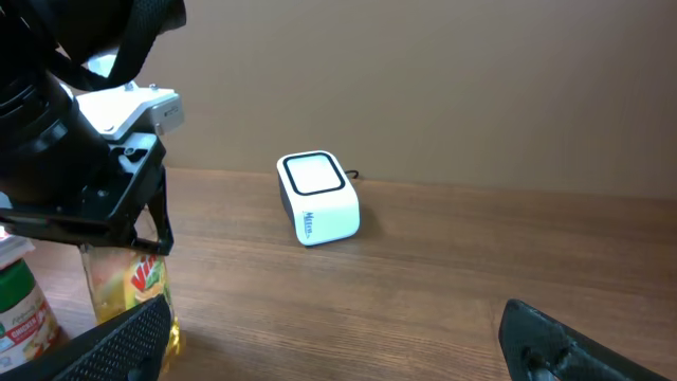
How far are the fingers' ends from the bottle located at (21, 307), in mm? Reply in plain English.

The bottle located at (21, 307) lies roughly 328 millimeters from the fingertips.

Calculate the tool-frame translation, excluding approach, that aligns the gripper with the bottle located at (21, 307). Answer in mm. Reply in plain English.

The sideways and vertical offset from the gripper's axis to the bottle located at (21, 307) is 262 millimeters left and 136 millimeters down.

